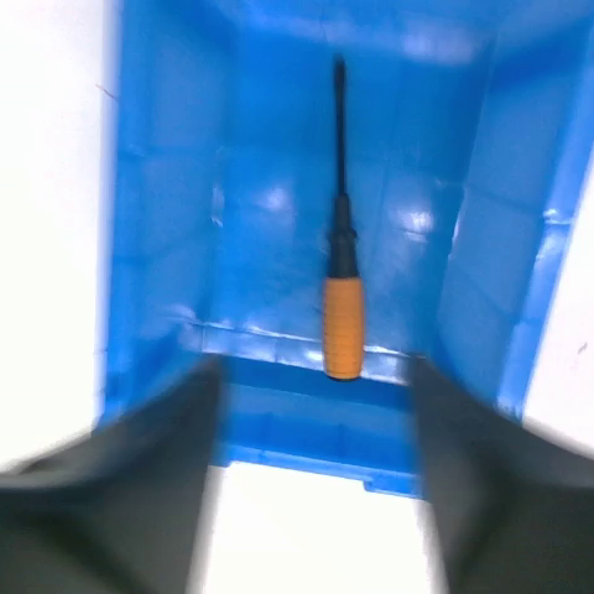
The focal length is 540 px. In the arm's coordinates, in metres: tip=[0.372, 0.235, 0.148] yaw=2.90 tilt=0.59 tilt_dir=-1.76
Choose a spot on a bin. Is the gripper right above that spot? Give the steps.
Bin: at (480, 74)
Going straight down, the gripper lands at: (328, 264)
Error right in the picture ≈ 0.070 m
Error up in the picture ≈ 0.090 m
Picture right, in the arm's axes = (cos(yaw), sin(yaw)) = (cos(2.90), sin(2.90)) = (-0.971, 0.239)
Picture up, in the arm's axes = (-sin(yaw), cos(yaw)) = (-0.239, -0.971)
Move = error right × picture right + error up × picture up = 0.070 × (-0.971, 0.239) + 0.090 × (-0.239, -0.971) = (-0.089, -0.071) m
New position = tip + move = (0.372, 0.235) + (-0.089, -0.071) = (0.283, 0.164) m
Length of the move = √((-0.089)² + (-0.071)²) = 0.114 m
Lined up (within 0.02 m)? 0.114 ≥ 0.02, so no
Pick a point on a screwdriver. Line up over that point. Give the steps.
Screwdriver: at (345, 302)
Going straight down, the gripper lands at: (328, 264)
Error right in the picture ≈ 0.008 m
Error up in the picture ≈ -0.017 m
Picture right, in the arm's axes = (cos(yaw), sin(yaw)) = (cos(2.90), sin(2.90)) = (-0.971, 0.239)
Picture up, in the arm's axes = (-sin(yaw), cos(yaw)) = (-0.239, -0.971)
Move = error right × picture right + error up × picture up = 0.008 × (-0.971, 0.239) + (-0.017) × (-0.239, -0.971) = (-0.004, 0.018) m
New position = tip + move = (0.372, 0.235) + (-0.004, 0.018) = (0.368, 0.253) m
Length of the move = √((-0.004)² + 0.018²) = 0.018 m
Lined up before the move (within 0.02 m)? 0.018 < 0.02, so yes
